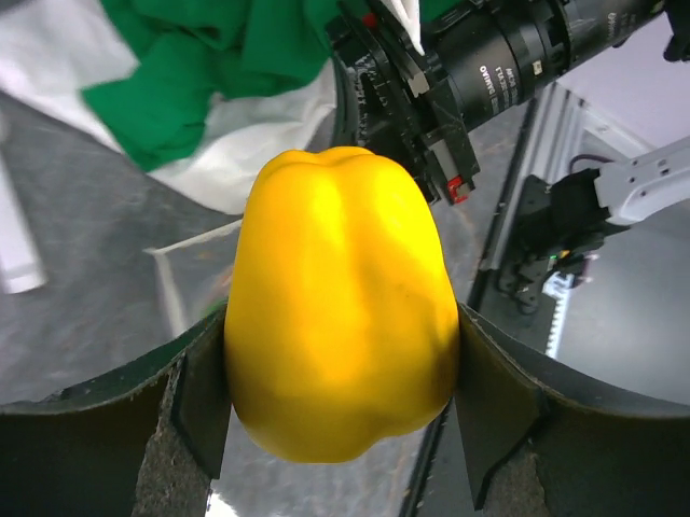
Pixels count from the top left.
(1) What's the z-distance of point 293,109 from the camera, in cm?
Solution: 49.2 centimetres
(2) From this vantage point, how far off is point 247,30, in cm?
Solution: 38.5 centimetres
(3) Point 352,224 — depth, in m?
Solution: 0.110 metres
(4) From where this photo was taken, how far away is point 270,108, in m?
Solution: 0.498 metres
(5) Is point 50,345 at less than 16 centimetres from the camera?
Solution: no
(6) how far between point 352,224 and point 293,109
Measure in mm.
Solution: 421 millimetres
